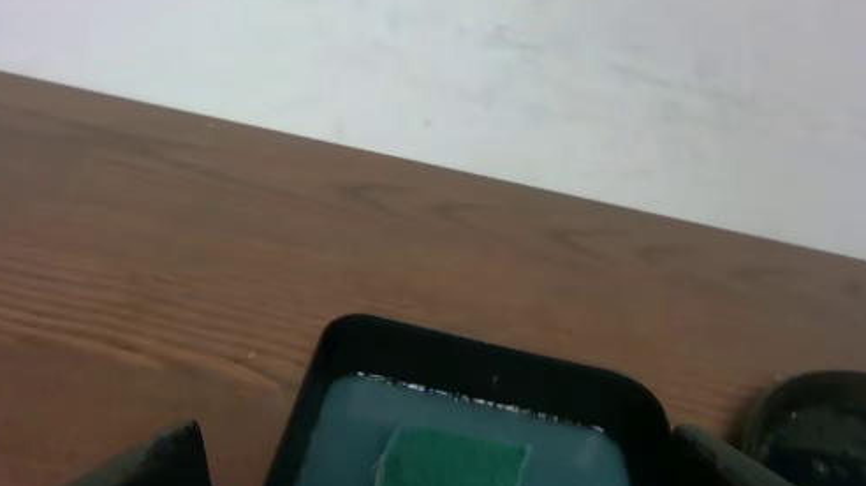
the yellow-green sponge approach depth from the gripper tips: 0.112 metres
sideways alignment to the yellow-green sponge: right by 0.006 metres
